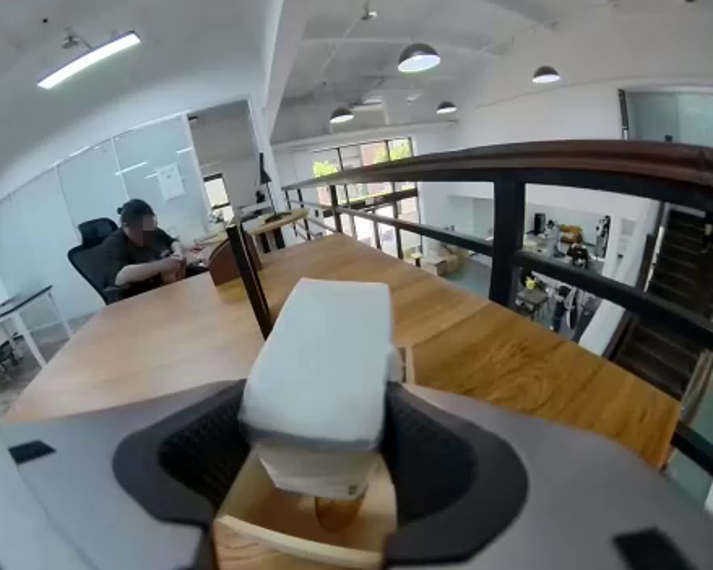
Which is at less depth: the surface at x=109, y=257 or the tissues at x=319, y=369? tissues at x=319, y=369
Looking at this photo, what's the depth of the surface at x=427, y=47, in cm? 212.7
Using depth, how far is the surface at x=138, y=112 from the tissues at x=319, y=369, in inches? 167.1
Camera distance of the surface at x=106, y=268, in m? 1.025
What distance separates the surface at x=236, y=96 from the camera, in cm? 259.0
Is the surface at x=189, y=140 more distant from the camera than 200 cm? Yes.
